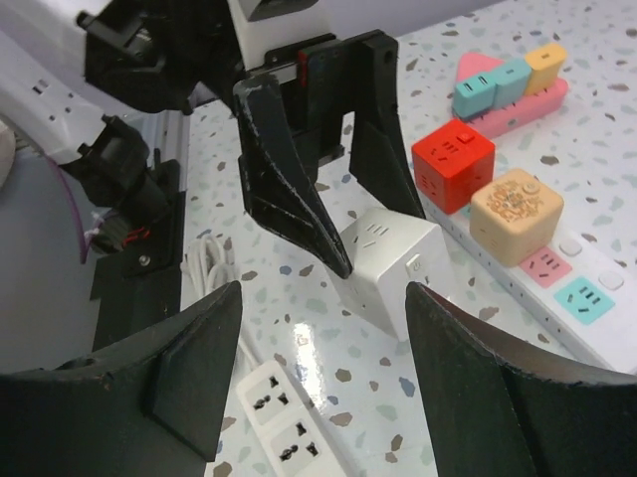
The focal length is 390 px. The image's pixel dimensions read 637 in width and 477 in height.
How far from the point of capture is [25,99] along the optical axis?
1.229 feet

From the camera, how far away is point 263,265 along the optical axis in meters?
0.468

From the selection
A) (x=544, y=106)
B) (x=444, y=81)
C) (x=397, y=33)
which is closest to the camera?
(x=544, y=106)

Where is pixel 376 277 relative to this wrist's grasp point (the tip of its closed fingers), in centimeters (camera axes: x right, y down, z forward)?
(3.0, 0.1, 7.3)

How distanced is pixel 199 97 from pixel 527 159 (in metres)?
0.553

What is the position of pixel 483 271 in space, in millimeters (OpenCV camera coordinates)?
(159, 28, 395)

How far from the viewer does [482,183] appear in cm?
39.1

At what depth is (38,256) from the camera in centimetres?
57.4

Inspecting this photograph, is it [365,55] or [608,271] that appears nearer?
[365,55]

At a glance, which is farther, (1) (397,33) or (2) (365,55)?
(1) (397,33)

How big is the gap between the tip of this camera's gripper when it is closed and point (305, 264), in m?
0.306

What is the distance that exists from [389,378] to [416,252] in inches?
6.89

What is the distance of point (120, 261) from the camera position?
52.2 centimetres

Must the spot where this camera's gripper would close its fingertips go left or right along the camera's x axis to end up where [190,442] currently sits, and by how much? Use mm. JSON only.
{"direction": "left", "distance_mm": 32}

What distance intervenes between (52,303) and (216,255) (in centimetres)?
24.5

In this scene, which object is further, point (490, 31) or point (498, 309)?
point (490, 31)

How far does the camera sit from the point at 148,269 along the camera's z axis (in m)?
0.496

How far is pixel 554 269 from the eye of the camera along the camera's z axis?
34.6 cm

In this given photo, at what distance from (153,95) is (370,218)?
18.9cm

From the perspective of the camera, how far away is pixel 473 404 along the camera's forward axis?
0.267 ft

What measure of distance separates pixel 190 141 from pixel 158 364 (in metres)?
0.627

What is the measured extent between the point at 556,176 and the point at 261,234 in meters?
0.350

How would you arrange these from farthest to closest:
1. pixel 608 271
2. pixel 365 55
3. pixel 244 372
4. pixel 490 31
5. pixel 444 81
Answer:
pixel 490 31 > pixel 444 81 > pixel 244 372 > pixel 608 271 > pixel 365 55

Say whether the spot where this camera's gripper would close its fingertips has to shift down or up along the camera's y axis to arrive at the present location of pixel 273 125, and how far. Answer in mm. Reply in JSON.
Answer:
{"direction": "up", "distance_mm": 80}

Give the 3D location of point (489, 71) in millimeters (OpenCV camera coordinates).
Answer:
(182, -194, 434)

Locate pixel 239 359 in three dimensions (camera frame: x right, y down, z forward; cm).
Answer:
(-9.2, 12.1, 41.1)

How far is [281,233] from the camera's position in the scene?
25.8 cm
